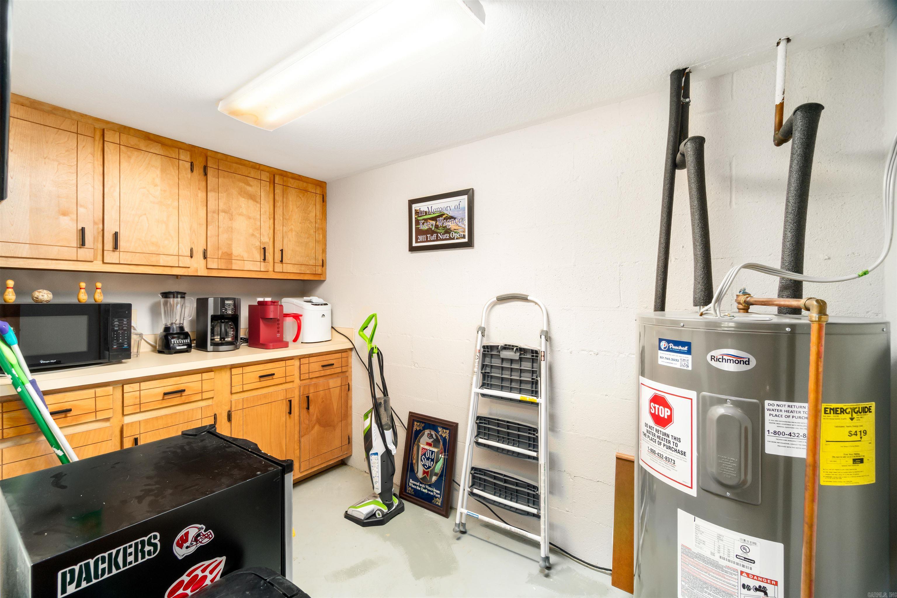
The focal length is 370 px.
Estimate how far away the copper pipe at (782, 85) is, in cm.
131.4
